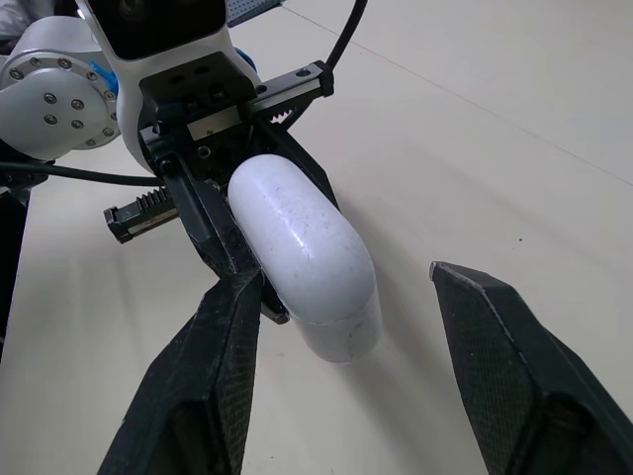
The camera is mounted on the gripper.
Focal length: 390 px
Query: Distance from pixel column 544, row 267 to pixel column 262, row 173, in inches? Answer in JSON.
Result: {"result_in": 7.0}
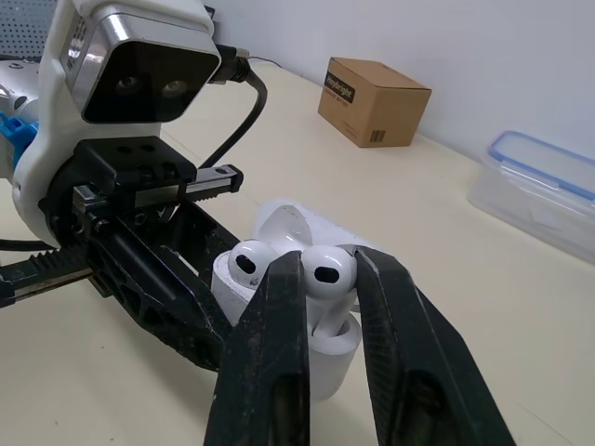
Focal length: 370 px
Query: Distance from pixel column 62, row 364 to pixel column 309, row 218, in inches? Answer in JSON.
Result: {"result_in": 7.6}
